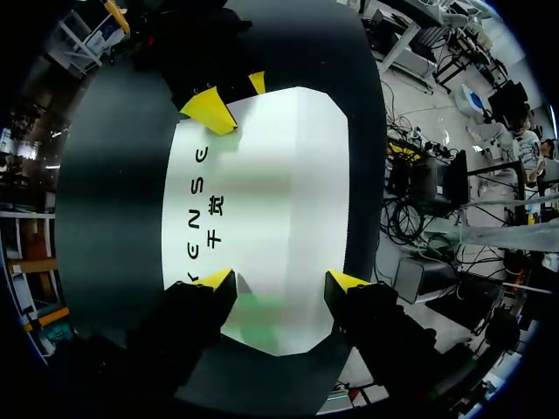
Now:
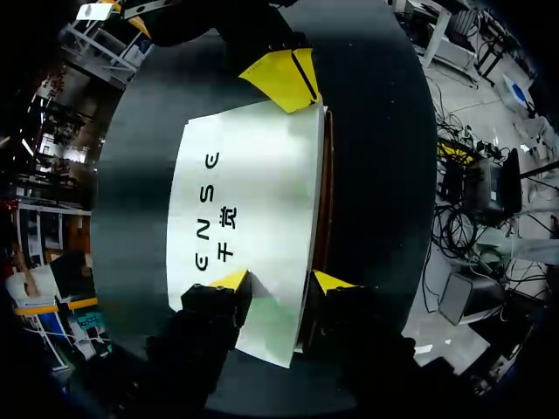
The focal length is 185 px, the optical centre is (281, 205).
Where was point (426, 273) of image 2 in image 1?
[377, 259]
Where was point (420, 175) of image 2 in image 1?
[371, 175]
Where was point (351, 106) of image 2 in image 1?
hidden
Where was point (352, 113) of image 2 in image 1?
hidden
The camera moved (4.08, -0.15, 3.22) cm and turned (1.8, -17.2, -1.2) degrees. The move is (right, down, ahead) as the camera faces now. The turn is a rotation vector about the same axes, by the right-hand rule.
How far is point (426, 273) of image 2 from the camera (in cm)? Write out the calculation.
Same point in image 1: (377, 259)
Lens distortion: too large to triangulate
Depth by eye ≈ 63.6 cm
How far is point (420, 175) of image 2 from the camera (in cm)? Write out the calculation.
Same point in image 1: (371, 175)
Lens distortion: too large to triangulate
Depth by eye ≈ 13.9 cm
